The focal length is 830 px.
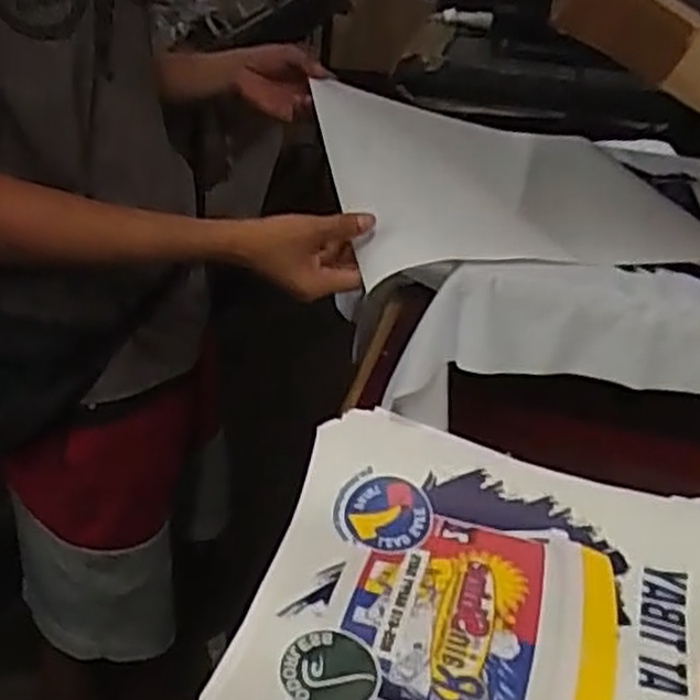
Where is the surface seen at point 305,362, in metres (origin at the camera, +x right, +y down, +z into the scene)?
(-0.084, 0.023, 1.554)

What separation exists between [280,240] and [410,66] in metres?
1.01

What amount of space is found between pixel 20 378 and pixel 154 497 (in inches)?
8.09

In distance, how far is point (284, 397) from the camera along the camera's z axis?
1.58 m

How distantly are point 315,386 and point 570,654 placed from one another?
96.7 cm

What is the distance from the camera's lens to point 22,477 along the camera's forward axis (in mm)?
851

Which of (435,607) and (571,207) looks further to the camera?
(571,207)

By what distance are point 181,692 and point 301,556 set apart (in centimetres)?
68.3

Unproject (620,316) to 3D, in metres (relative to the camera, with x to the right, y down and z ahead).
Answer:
(0.209, -0.025, 0.659)

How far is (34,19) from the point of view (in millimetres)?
654

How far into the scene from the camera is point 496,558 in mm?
705

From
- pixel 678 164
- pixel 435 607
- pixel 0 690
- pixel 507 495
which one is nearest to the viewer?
pixel 435 607

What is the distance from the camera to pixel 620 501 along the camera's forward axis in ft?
2.39

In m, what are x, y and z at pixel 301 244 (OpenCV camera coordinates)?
(-0.041, -0.088, 0.690)

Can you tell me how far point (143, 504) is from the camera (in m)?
0.90

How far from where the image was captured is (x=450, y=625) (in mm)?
644

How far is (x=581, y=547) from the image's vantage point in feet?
2.34

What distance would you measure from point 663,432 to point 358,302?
47.7 centimetres

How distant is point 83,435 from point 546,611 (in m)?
0.48

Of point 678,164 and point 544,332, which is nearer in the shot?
point 544,332

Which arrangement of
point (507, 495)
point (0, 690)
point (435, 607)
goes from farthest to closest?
1. point (0, 690)
2. point (507, 495)
3. point (435, 607)

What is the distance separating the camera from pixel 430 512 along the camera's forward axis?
73.3 cm

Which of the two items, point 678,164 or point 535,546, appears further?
point 678,164
